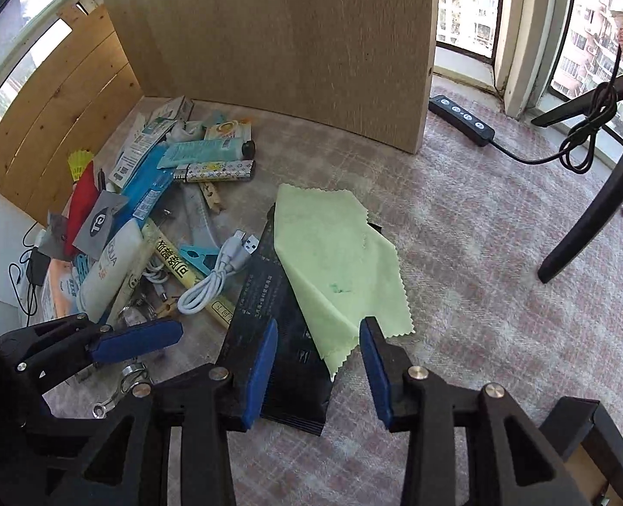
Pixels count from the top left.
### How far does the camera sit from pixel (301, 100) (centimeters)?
about 22.2 cm

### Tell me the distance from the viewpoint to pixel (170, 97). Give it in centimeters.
about 36.2 cm

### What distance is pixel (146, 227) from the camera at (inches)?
about 8.4 in

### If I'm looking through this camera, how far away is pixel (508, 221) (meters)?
about 0.160 m

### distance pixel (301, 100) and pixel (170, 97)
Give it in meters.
about 0.305 m

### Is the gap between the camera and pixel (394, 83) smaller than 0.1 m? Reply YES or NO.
NO

